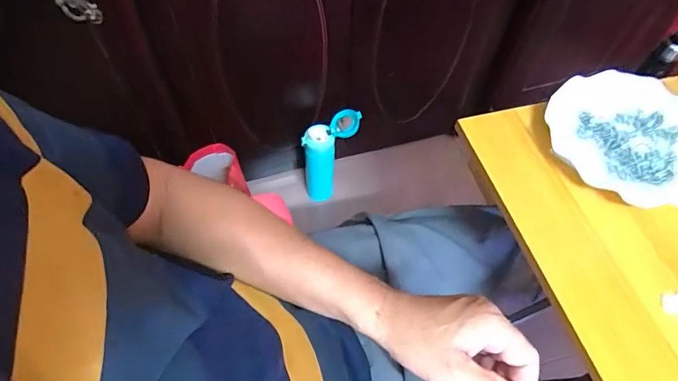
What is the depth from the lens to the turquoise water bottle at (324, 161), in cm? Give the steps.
Edge pixels: (349, 108), (312, 201)
Actual size across the line of sight ≈ 22.4 cm
Size in the image = √((349 - 312)² + (201 - 108)²) = 100 px
Focal length ≈ 430 px
Distance from the camera = focal length × actual size / size in the image = 430 × 22.4 / 100 = 96.3 cm
